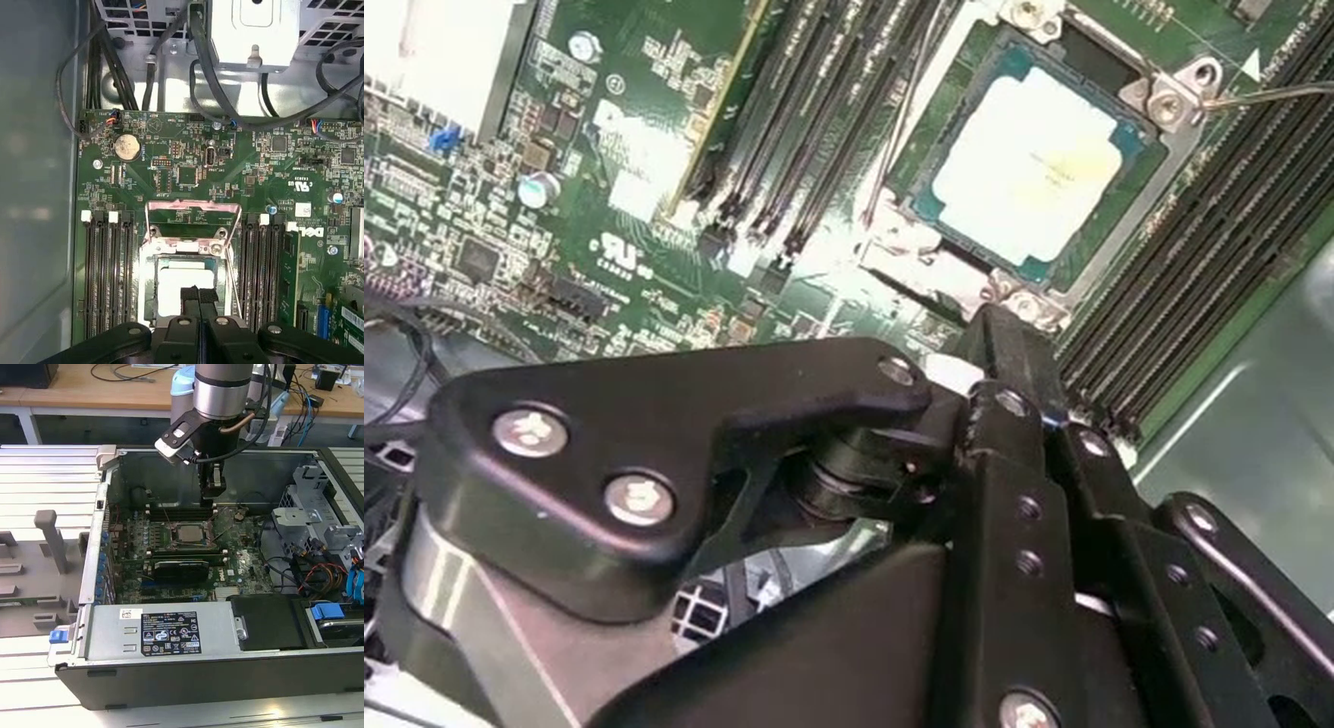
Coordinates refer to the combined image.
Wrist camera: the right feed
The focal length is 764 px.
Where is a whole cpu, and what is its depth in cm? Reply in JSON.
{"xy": [1040, 166], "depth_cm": 21.6}
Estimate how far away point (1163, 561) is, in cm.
9.5
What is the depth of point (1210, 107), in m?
0.213
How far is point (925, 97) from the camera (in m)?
0.213
